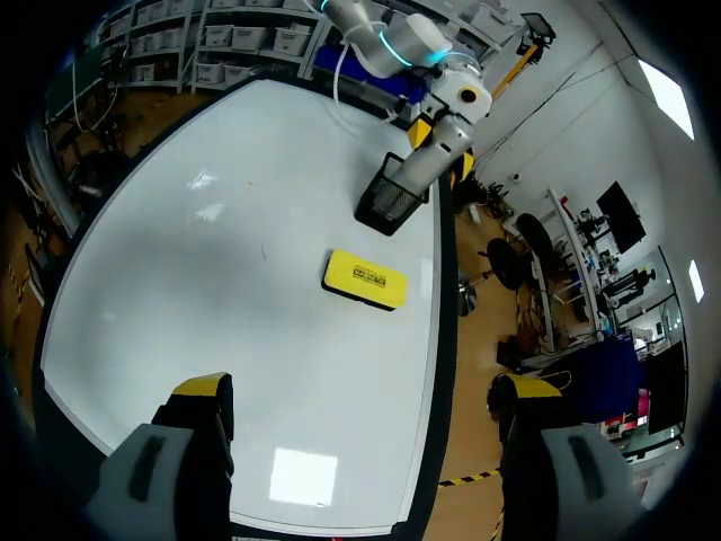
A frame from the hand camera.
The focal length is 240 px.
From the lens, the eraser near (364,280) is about 11.8 in away.
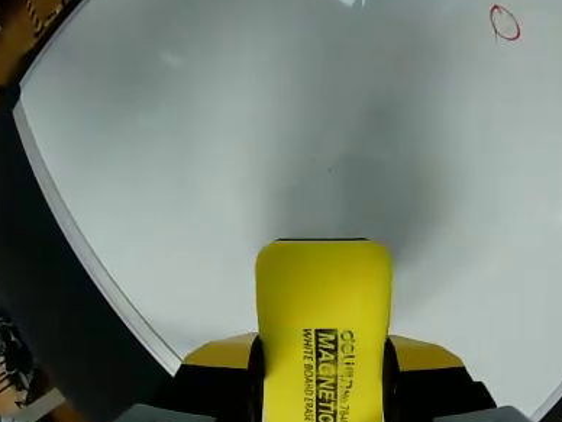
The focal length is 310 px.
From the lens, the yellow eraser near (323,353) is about 3.7 in away.
